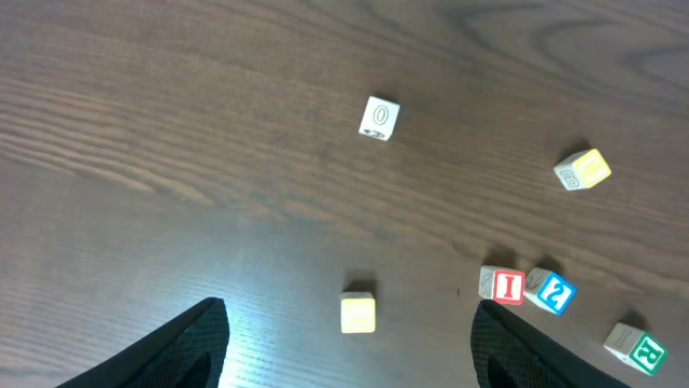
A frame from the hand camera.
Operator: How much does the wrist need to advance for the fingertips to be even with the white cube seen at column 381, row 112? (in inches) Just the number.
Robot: 10
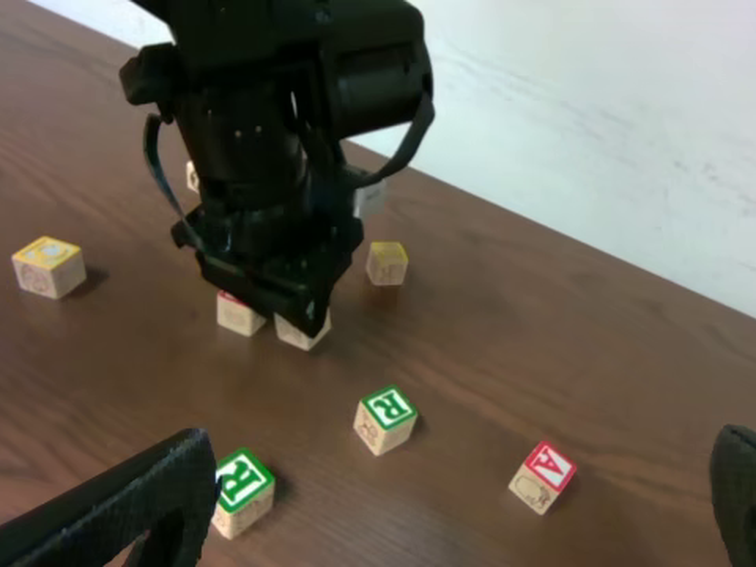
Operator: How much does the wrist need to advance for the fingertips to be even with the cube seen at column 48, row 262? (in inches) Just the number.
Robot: 10
